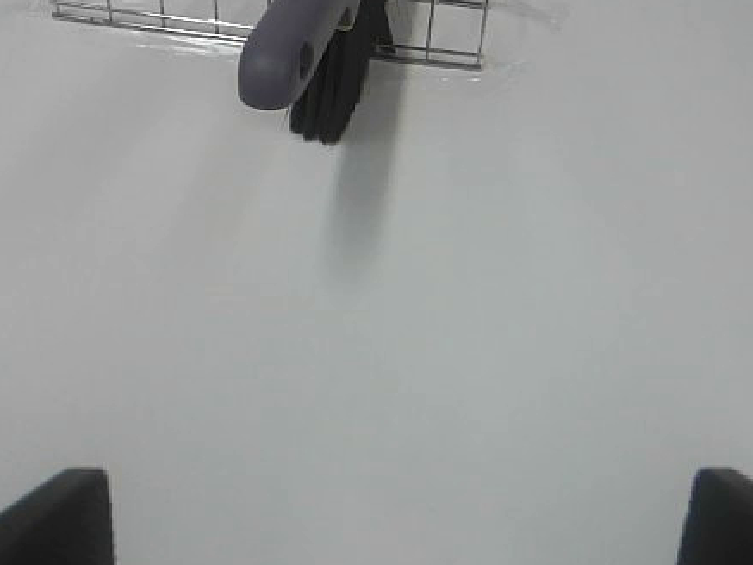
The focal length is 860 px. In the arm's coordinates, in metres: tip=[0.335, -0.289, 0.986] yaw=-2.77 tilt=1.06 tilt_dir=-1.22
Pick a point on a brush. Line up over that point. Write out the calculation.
Brush: at (321, 28)
Going straight down, the gripper lands: below the image
Offset right in the image ≈ -0.025 m
Offset up in the image ≈ 0.297 m
Image right, in the arm's axes = (cos(yaw), sin(yaw)) = (cos(-2.77), sin(-2.77)) = (-0.932, -0.363)
Image up, in the arm's axes = (-sin(yaw), cos(yaw)) = (0.363, -0.932)
Move = offset right × image right + offset up × image up = -0.025 × (-0.932, -0.363) + 0.297 × (0.363, -0.932) = (0.131, -0.268) m
New position = tip + move = (0.335, -0.289) + (0.131, -0.268) = (0.466, -0.557) m
Length of the move = √(0.131² + (-0.268)²) = 0.298 m
Lined up before moving (within 0.02 m)? 0.298 ≥ 0.02, so no
